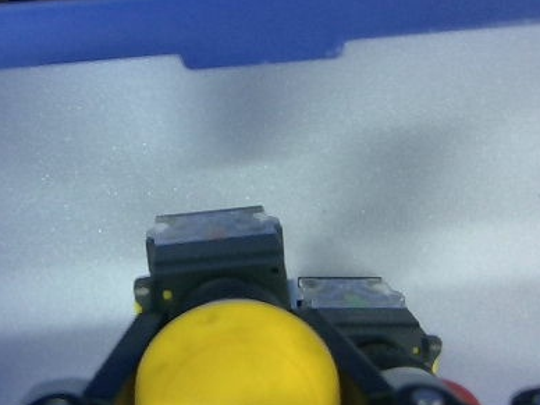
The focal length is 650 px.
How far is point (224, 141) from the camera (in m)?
0.234
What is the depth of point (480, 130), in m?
0.240
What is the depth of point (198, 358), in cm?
11.4
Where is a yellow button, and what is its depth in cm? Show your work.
Location: (238, 370)
Opposite edges: (138, 372), (336, 372)
Apparent size = 336 − 138 = 198 px
Physical size ≈ 3.5 cm
Distance from the camera = focal length × physical size ÷ apparent size = 650 × 3.5 ÷ 198 = 11.5 cm
